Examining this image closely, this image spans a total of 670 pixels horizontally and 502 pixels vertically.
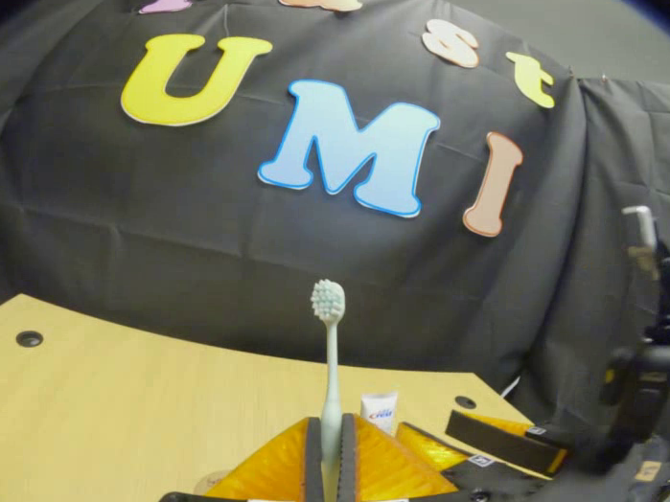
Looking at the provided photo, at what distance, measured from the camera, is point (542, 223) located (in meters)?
0.911

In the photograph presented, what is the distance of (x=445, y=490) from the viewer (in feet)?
0.198

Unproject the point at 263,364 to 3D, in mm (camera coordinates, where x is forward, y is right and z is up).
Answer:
(614, -158, -279)

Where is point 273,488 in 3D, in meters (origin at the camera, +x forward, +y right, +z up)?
(0.066, -0.019, -0.082)

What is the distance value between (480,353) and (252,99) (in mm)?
1128

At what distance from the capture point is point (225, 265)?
2.349 ft

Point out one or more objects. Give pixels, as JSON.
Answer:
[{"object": "toothbrush", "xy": [330, 363]}, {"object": "toothpaste tube", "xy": [379, 412]}]

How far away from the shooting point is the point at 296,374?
2.024 ft

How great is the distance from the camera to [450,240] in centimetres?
84.0

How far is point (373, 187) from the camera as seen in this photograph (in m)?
0.777

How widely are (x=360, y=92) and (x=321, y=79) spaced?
11.4 centimetres

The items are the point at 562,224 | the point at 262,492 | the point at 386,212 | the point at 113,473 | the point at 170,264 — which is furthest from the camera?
the point at 562,224

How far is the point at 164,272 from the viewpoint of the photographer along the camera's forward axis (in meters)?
0.677

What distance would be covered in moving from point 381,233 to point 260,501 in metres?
0.764

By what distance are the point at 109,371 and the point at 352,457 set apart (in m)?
0.519

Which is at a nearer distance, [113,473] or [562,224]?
[113,473]

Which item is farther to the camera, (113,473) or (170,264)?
(170,264)

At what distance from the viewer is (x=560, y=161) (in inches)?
35.32
